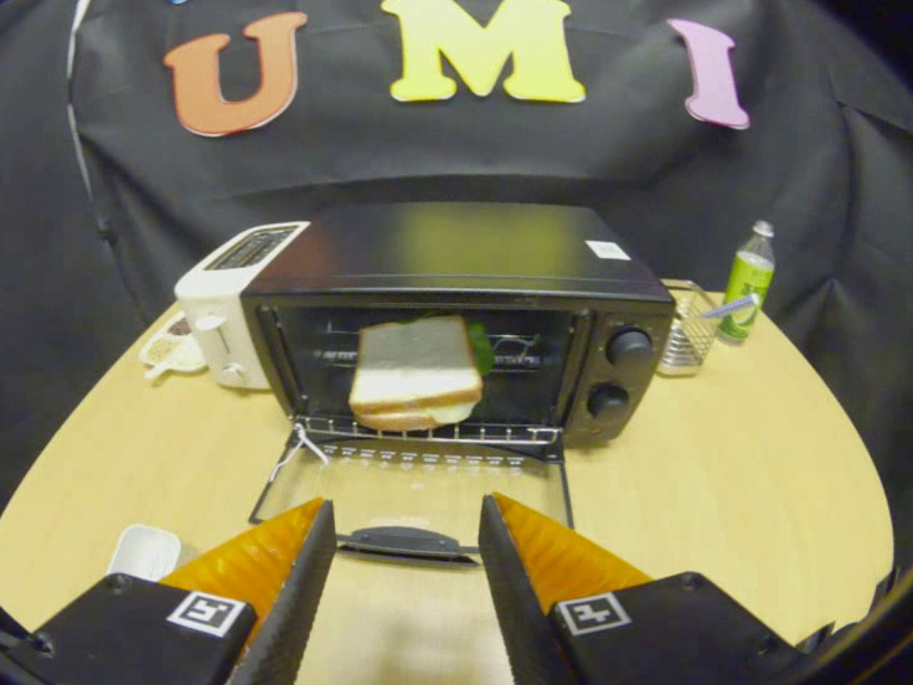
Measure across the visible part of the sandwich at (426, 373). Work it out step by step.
Actual size ~ 10.2 cm
Edge pixels: (349, 384), (476, 367)
Apparent size = sqrt((476 - 349)**2 + (384 - 367)**2) = 128 px
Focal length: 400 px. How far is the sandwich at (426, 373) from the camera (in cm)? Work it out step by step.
Distance from the camera = focal length * actual size / apparent size = 400 * 10.2 / 128 = 31.9 cm
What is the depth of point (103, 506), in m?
0.296
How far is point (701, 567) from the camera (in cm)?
21.2
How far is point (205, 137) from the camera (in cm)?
59.4
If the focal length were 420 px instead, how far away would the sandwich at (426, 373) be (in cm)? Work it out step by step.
Distance from the camera = focal length * actual size / apparent size = 420 * 10.2 / 128 = 33.5 cm
